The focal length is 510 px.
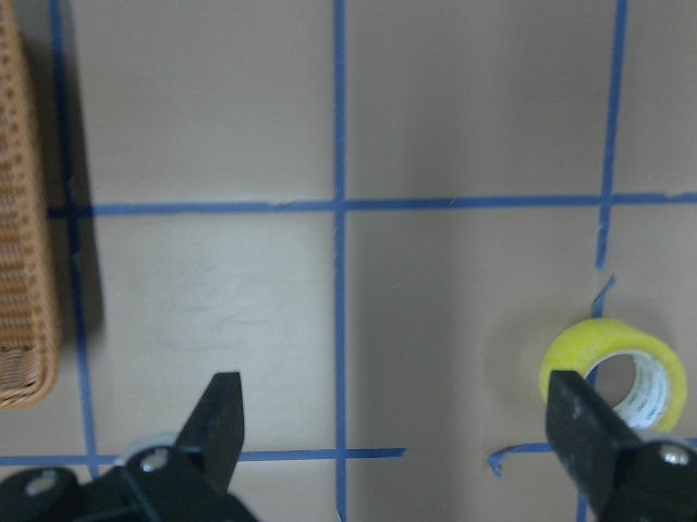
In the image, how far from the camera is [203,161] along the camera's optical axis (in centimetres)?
43.9

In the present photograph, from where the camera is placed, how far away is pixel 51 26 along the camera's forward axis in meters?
0.419

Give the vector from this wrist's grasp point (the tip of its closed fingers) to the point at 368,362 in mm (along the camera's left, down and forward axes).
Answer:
(1, 57, 313)

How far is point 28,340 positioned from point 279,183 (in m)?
0.261

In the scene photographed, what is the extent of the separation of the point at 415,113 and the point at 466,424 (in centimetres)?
29.2

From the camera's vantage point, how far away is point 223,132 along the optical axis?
435mm

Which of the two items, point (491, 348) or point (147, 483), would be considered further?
point (491, 348)

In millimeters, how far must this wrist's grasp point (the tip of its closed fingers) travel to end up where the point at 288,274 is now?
308

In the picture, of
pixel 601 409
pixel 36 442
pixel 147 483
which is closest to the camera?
pixel 147 483

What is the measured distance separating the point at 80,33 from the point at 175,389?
1.049 feet

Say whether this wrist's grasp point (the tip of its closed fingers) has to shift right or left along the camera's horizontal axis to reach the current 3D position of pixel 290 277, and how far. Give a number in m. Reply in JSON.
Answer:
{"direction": "left", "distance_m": 0.072}

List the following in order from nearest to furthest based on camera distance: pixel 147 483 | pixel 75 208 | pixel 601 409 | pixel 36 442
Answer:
pixel 147 483 → pixel 601 409 → pixel 75 208 → pixel 36 442

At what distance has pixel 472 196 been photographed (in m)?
0.448

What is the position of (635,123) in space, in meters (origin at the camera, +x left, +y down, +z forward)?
(-0.241, -0.118, 0.440)

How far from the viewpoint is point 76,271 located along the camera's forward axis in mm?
453

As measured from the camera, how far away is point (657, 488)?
88 mm

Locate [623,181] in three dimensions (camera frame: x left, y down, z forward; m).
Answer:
(-0.234, -0.069, 0.448)

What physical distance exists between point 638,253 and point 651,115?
0.121 metres

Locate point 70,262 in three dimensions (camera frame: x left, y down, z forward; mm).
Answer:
(255, 3, 451)

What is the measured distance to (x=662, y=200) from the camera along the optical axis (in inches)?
17.78

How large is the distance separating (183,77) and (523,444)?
45.4 centimetres

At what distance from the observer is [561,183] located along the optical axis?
447 mm

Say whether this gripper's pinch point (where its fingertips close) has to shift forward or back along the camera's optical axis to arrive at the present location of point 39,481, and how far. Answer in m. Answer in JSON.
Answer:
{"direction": "back", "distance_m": 0.067}

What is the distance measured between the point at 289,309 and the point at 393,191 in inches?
5.56

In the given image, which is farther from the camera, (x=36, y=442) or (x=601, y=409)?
(x=36, y=442)

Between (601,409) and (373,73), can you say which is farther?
(373,73)

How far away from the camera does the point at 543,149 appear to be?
44.2 cm
